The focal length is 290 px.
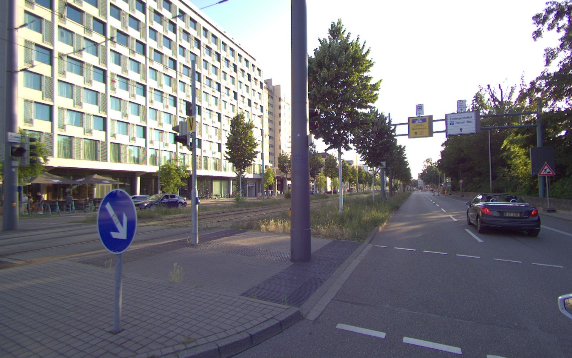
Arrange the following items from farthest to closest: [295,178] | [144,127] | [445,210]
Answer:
[144,127]
[445,210]
[295,178]

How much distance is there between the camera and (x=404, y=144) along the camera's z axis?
3864 cm

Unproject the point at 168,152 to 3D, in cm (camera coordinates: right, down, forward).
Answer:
(-1866, -426, 4556)

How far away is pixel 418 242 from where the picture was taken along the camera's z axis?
27.7 feet

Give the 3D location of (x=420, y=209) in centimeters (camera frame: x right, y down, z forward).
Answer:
(879, 179, 1948)

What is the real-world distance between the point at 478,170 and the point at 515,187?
2051cm

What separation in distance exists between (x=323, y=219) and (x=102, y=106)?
35.6 m

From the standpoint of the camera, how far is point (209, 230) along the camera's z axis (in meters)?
9.65

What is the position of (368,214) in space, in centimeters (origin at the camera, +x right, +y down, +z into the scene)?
(330, 132, 1204)

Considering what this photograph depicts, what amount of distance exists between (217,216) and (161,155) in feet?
109

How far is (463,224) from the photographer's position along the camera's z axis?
39.7ft

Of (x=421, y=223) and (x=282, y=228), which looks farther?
(x=421, y=223)

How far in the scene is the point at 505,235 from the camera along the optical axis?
948 cm

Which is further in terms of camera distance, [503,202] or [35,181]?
[35,181]

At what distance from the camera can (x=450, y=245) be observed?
7.91 metres

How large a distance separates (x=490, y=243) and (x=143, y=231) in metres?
10.6

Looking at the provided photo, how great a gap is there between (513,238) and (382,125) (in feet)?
40.1

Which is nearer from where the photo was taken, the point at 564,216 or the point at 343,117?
the point at 343,117

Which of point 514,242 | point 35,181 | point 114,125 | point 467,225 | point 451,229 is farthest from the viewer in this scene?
point 114,125

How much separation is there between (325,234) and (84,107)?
3588cm

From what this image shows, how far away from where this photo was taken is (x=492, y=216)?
960 cm

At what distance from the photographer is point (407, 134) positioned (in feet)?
79.4

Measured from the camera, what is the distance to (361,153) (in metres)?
20.9
